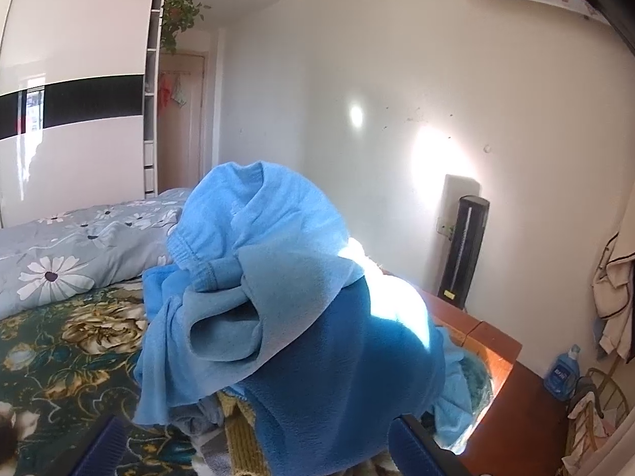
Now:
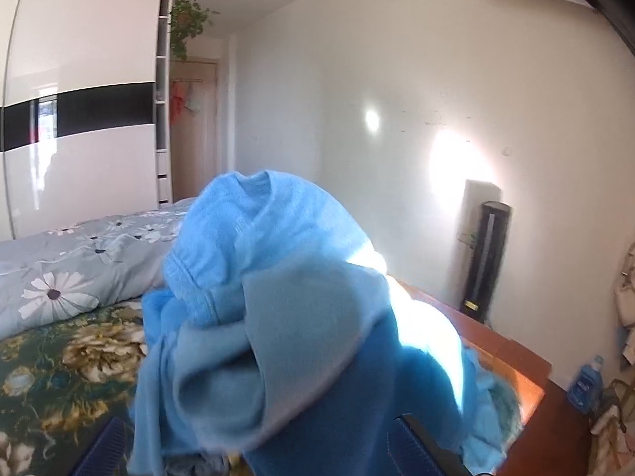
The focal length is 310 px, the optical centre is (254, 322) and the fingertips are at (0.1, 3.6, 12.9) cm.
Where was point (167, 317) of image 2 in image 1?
[169, 287]
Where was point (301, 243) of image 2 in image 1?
[287, 222]
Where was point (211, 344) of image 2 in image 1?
[214, 300]
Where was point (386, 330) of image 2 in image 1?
[359, 292]
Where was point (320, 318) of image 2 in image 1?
[304, 276]
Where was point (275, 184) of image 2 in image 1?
[267, 173]
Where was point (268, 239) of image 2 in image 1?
[259, 219]
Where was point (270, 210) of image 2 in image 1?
[262, 194]
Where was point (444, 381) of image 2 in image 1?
[412, 343]
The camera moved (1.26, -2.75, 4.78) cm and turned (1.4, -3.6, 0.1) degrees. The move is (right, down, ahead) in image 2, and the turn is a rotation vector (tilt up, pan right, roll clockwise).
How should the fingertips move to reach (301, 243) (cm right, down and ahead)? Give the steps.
Same point in image 1: (287, 222)
Lens distortion: too large to triangulate
Depth ≈ 28.1 cm
Right of the camera ≈ 4.4 cm
Down from the camera ≈ -7.4 cm
Offset = (right, down, depth) - fingertips = (4.4, -7.4, 28.1) - (0.1, 3.6, 12.9) = (4.3, -11.0, 15.2) cm
Between the fingers? no
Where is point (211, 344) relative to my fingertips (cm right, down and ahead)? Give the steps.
Same point in image 1: (214, 300)
Lens distortion: small
Without the rotation = (214, 300) rotated by (-1.4, 3.6, -0.1) degrees = (234, 308)
Parallax in y = 308 - 344 = -36 px
Pixels from centre = 308 - 322 = -14 px
Depth = (focal length · move down - pixels from centre · move ahead) / parallax = (310 · (-2.75) - (-14) · 4.78) / (-36) = (-852.5 - (-66.92)) / (-36) = -785.58 / (-36) = 21.8 cm
Right of the camera = (x - centre x) · depth / focal length = (211 - 254) · 21.8 / 310 = -3.0 cm
Down from the camera = (y - centre y) · depth / focal length = (344 - 322) · 21.8 / 310 = 1.5 cm
Offset = (right, down, depth) - fingertips = (-3.0, 1.5, 21.8) - (0.1, 3.6, 12.9) = (-3.1, -2.1, 8.9) cm
Between the fingers? no
